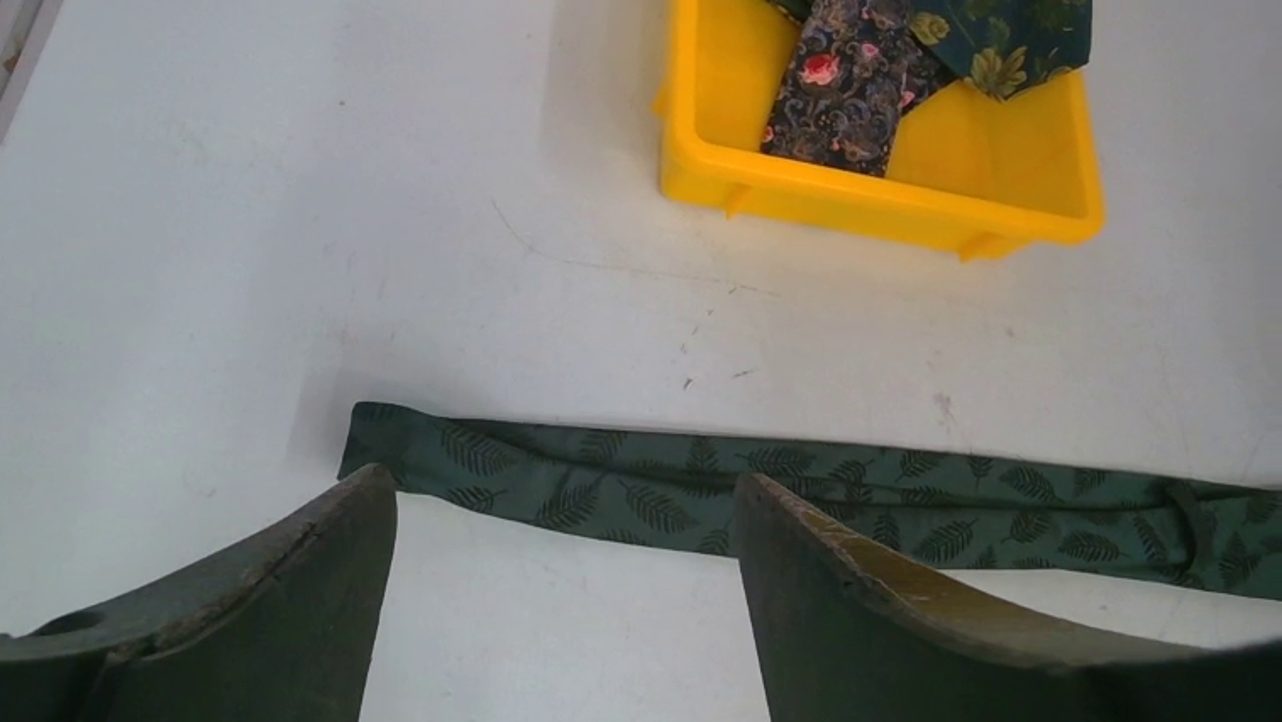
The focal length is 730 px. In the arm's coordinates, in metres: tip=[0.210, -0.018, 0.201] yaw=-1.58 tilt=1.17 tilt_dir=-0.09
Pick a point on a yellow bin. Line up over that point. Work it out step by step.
Yellow bin: pixel (974, 205)
Going straight down, the gripper lands at: (479, 556)
Error right in the picture: about 0.243 m
Error up in the picture: about 0.174 m
Picture right, in the arm's axes = (cos(yaw), sin(yaw)) = (cos(-1.58), sin(-1.58)) = (-0.009, -1.000)
Picture up, in the arm's axes = (-sin(yaw), cos(yaw)) = (1.000, -0.009)
Move = error right * picture right + error up * picture up = 0.243 * (-0.009, -1.000) + 0.174 * (1.000, -0.009) = (0.172, -0.245) m
New position = tip + move = (0.210, -0.018) + (0.172, -0.245) = (0.382, -0.263) m
Length of the move = sqrt(0.172^2 + (-0.245)^2) = 0.299 m
Lined up already (within 0.02 m)? 0.299 >= 0.02, so no
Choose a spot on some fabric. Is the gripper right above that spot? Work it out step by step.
Fabric: pixel (974, 510)
Going straight down, the gripper lands at: (479, 556)
Error right in the picture: about 0.263 m
Error up in the picture: about 0.025 m
Picture right, in the arm's axes = (cos(yaw), sin(yaw)) = (cos(-1.58), sin(-1.58)) = (-0.009, -1.000)
Picture up, in the arm's axes = (-sin(yaw), cos(yaw)) = (1.000, -0.009)
Move = error right * picture right + error up * picture up = 0.263 * (-0.009, -1.000) + 0.025 * (1.000, -0.009) = (0.023, -0.263) m
New position = tip + move = (0.210, -0.018) + (0.023, -0.263) = (0.233, -0.281) m
Length of the move = sqrt(0.023^2 + (-0.263)^2) = 0.264 m
Lined up (within 0.02 m)? 0.264 >= 0.02, so no
